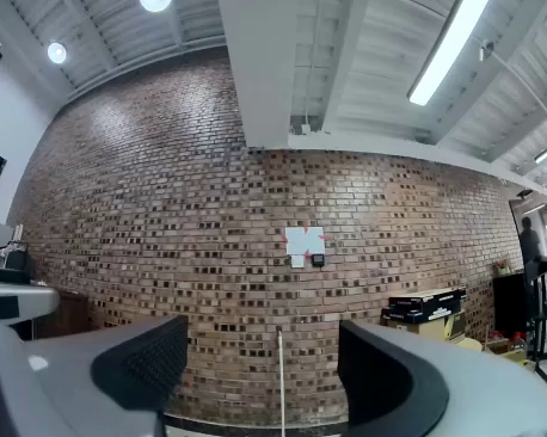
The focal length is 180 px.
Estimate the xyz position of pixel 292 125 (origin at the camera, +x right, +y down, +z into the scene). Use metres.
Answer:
(0.197, -0.951, 1.765)

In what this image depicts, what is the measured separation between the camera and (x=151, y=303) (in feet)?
3.834

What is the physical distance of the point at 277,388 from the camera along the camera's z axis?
95.9 cm

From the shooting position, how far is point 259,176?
157.6 centimetres

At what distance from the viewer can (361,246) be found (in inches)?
52.79

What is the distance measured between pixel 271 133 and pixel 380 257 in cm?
138.3

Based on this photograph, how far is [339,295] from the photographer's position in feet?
3.967

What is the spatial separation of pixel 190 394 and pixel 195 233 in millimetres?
1293

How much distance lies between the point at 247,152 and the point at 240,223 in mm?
730

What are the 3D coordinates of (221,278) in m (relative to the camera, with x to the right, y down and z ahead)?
(-0.384, 0.447, 1.256)

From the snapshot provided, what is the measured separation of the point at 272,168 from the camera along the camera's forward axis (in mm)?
1602

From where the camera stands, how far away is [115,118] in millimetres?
2103

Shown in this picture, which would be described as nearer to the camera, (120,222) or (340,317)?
(340,317)

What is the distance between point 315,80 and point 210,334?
227.4 centimetres

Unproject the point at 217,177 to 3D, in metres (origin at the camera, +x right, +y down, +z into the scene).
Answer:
(-0.499, -0.380, 1.581)

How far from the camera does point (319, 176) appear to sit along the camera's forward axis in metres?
1.573

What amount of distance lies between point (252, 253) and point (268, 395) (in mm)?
1066

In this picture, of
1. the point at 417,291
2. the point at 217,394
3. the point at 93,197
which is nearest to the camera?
the point at 217,394

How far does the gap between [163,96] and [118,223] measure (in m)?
2.070

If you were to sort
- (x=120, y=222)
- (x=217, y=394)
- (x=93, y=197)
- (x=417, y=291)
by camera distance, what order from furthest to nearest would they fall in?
(x=93, y=197), (x=120, y=222), (x=417, y=291), (x=217, y=394)

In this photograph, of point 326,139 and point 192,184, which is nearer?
point 192,184

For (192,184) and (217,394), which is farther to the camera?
(192,184)

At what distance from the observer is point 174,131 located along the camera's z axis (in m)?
1.844
